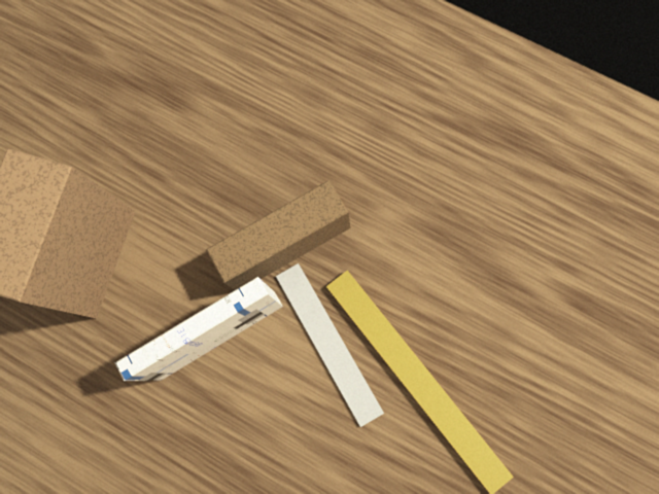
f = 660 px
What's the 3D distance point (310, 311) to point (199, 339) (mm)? 75 millimeters.
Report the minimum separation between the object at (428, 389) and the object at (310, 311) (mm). 8 millimeters.
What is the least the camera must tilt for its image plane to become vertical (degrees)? 78°.
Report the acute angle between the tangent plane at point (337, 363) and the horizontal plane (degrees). 0°.
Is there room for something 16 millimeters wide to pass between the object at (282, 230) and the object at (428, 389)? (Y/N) Y.
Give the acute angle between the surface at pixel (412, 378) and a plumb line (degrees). 90°.
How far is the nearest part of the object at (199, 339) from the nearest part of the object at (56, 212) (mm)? 46 millimeters.
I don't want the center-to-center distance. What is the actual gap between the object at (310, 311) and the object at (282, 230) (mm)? 3 millimeters.
